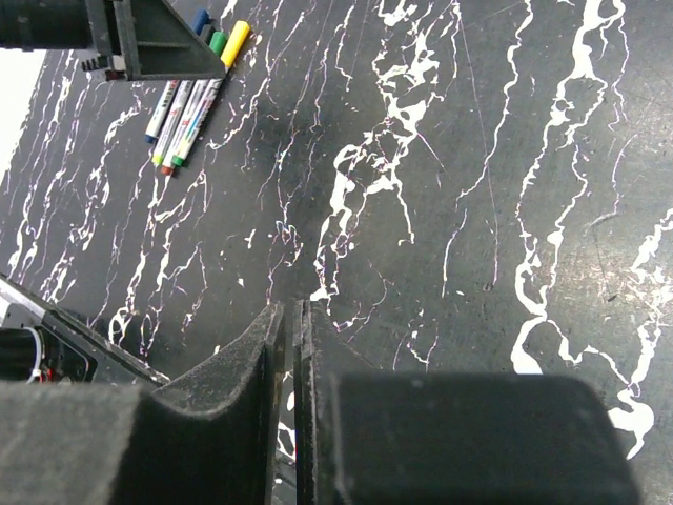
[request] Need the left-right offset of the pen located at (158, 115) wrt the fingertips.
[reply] About 5.6 inches to the left.
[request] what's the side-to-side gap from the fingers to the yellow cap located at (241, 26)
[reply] About 2.0 inches to the left.
